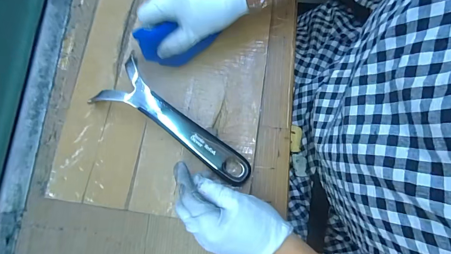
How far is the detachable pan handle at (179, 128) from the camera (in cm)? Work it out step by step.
Opposite edges: (124, 63), (248, 178)
True span: about 20.3 cm
Apparent span = sqrt((248 - 124)^2 + (178 - 63)^2) = 169 px
Focal length: about 280 px
Distance = focal length * true span / apparent span = 280 * 20.3 / 169 = 33.6 cm
